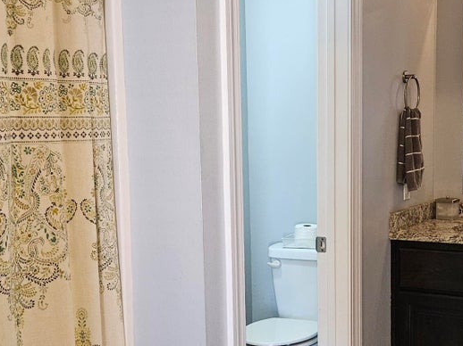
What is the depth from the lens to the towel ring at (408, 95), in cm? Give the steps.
Opposite edges: (411, 72), (412, 109)
Physical size across the line of sight ≈ 15.1 cm
Apparent size = √((412 − 411)² + (109 − 72)²) = 37 px
Focal length ≈ 810 px
Distance = focal length × physical size ÷ apparent size = 810 × 15.1 ÷ 37 = 330.6 cm
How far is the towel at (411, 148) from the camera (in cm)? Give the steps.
Opposite edges: (409, 107), (409, 191)
Physical size across the line of sight ≈ 34.3 cm
Apparent size = 191 − 107 = 84 px
Distance = focal length × physical size ÷ apparent size = 810 × 34.3 ÷ 84 = 330.7 cm
